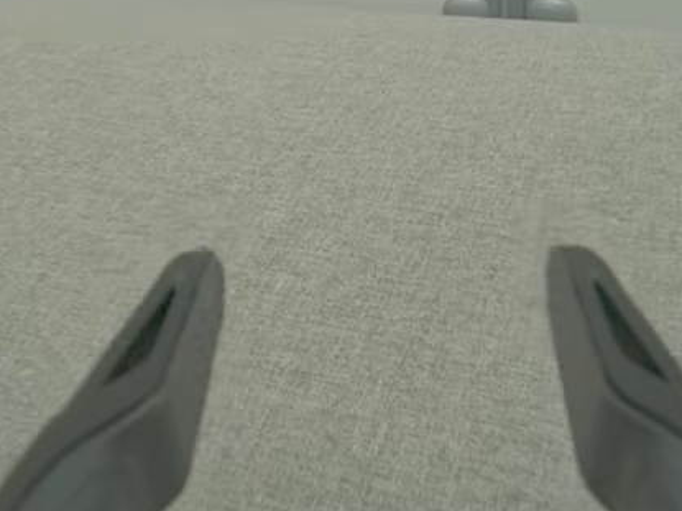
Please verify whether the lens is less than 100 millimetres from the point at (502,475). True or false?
false

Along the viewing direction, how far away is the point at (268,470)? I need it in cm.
Estimated at 19.1 centimetres.

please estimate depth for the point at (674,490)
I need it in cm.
I'd say 7.7 centimetres.

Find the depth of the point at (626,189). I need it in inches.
It's about 9.8 inches away.

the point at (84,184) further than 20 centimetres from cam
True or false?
true

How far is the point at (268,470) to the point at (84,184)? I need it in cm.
They're about 13.9 centimetres apart.

